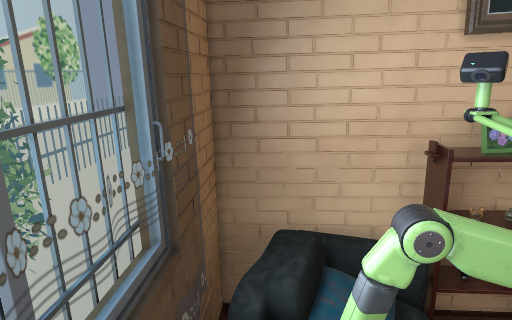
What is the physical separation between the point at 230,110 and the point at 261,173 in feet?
1.239

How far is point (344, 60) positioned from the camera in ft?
5.447

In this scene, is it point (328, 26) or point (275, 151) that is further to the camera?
point (275, 151)

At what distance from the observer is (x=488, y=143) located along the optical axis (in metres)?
1.514

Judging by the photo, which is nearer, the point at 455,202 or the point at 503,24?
the point at 503,24

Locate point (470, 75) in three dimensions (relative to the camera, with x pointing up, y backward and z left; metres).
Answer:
(0.205, -0.821, -0.521)

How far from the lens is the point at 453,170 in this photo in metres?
1.751

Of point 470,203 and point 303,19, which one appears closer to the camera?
point 303,19

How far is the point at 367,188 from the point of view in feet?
5.951

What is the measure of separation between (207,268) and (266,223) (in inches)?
16.61

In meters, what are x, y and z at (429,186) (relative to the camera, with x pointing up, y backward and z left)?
(-0.130, -1.658, -0.851)

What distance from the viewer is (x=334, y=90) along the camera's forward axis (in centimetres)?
170.1

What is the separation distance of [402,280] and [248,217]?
4.753 feet

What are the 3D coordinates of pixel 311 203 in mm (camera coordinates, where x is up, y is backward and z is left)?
(-239, -1861, -305)

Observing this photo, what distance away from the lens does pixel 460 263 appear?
476 mm

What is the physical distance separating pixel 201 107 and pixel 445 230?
1.268m

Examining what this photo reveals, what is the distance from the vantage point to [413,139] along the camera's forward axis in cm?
172.8

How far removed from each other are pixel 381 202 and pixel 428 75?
68.5 centimetres

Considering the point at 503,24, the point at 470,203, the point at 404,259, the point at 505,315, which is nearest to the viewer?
the point at 404,259

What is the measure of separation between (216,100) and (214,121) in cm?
11.1

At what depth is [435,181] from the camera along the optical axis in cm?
159.1

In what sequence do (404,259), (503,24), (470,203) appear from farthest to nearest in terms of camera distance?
(470,203) → (503,24) → (404,259)

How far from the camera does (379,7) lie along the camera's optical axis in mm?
1590
